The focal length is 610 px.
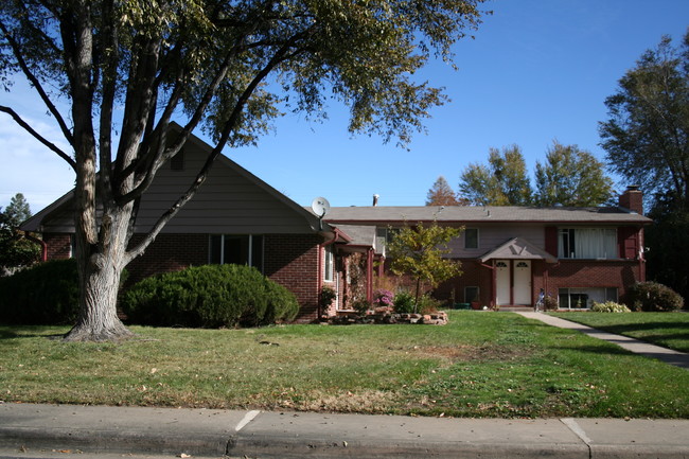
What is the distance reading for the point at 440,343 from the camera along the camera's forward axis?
1208 centimetres

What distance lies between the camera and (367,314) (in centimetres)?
1755

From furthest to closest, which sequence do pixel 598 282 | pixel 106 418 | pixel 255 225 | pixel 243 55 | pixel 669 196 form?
pixel 669 196, pixel 598 282, pixel 255 225, pixel 243 55, pixel 106 418

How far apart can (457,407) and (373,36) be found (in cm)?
798

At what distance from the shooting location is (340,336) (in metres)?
13.4

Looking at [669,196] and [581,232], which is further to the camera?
[669,196]

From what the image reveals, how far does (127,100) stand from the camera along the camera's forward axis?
41.4 ft

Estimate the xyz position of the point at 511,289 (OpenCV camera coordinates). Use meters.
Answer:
(8.08, 2.92, 29.52)

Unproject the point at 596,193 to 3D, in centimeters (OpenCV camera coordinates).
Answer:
(1911, -274, 4631)

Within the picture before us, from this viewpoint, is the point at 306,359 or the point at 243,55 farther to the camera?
the point at 243,55

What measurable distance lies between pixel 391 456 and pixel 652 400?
345 cm

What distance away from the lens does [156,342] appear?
11.4 meters

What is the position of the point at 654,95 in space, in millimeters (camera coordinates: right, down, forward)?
(19276, -8304, 37938)

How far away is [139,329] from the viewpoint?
543 inches

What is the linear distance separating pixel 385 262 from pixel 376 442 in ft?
78.4

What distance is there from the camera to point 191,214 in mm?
17812

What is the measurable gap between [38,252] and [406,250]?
54.5 ft

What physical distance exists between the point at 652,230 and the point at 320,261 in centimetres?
2445

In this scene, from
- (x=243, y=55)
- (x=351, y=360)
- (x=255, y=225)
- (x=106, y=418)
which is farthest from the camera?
(x=255, y=225)

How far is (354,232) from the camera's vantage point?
22.4 metres

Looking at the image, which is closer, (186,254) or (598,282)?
(186,254)

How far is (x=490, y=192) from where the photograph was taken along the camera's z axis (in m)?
50.8

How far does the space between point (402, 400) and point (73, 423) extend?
11.8 ft
